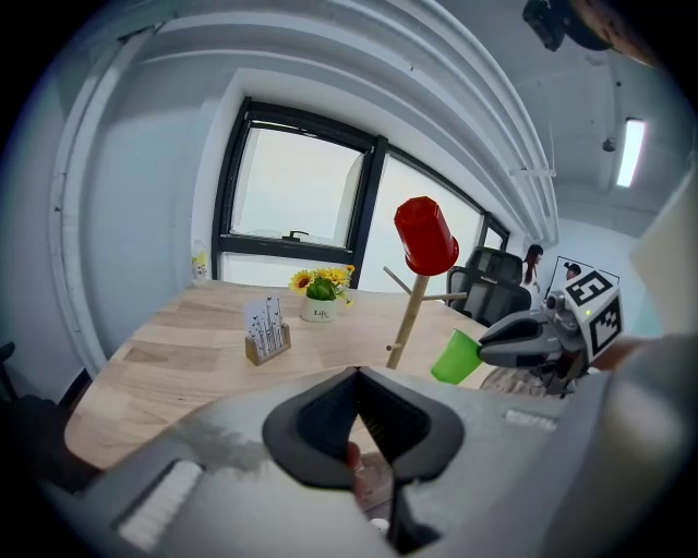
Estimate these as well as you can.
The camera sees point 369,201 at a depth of 104.1 cm.
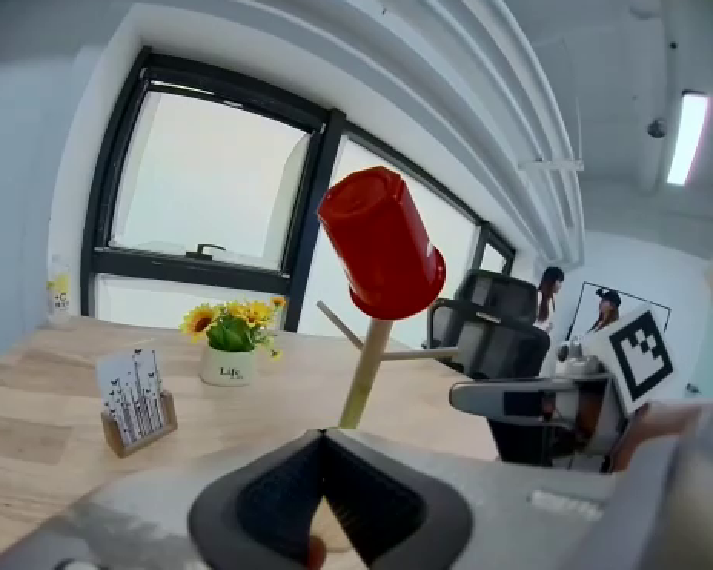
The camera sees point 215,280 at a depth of 88.4 cm.
